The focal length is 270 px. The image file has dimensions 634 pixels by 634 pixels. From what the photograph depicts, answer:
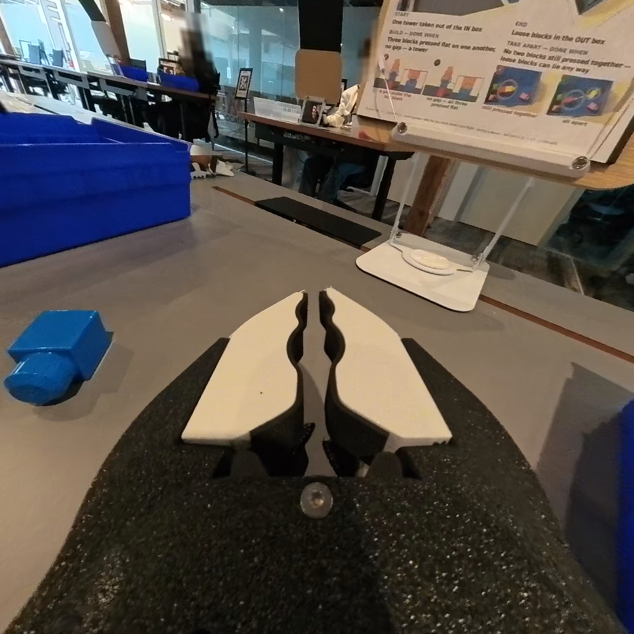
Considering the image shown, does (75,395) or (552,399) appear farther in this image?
(552,399)

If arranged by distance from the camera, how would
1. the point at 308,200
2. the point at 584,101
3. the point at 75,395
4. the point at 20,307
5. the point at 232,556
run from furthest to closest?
the point at 308,200 > the point at 584,101 > the point at 20,307 > the point at 75,395 > the point at 232,556

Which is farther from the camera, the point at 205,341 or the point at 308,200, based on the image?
the point at 308,200

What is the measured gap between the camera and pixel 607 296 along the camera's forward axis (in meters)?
2.095

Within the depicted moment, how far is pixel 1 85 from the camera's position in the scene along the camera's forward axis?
163.46 inches

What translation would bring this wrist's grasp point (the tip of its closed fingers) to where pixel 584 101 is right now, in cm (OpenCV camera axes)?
(27.5, -21.0, 13.1)

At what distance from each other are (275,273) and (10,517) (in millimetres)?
271

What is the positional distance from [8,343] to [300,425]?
0.249 m

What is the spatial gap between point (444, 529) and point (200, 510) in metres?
0.042

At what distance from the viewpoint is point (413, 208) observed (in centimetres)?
234.6

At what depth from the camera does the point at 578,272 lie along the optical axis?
8.243 feet

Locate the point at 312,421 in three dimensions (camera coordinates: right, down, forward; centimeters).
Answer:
(-0.3, 7.2, 18.2)

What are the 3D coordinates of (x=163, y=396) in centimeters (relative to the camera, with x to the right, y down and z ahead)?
(-4.2, 2.2, 7.2)

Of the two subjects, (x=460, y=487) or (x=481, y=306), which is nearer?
(x=460, y=487)

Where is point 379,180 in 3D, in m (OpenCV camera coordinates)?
(0.876, -1.908, 3.726)

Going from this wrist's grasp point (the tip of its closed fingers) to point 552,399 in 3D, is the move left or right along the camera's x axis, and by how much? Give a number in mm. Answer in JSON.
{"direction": "right", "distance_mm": 206}

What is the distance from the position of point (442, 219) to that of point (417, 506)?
390.4 cm

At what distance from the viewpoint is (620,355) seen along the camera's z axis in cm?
30.5

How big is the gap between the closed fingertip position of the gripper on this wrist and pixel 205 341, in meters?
0.129

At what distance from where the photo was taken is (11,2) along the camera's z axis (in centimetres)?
423.4

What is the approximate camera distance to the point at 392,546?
43mm

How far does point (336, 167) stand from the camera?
201.0 centimetres

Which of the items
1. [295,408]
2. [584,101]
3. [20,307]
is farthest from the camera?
[584,101]

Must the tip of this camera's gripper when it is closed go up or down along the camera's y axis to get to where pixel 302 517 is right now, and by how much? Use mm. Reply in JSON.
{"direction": "down", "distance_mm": 46}

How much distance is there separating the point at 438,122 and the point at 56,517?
46.8 cm

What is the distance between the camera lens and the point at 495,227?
3.201m

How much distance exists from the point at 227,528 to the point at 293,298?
84mm
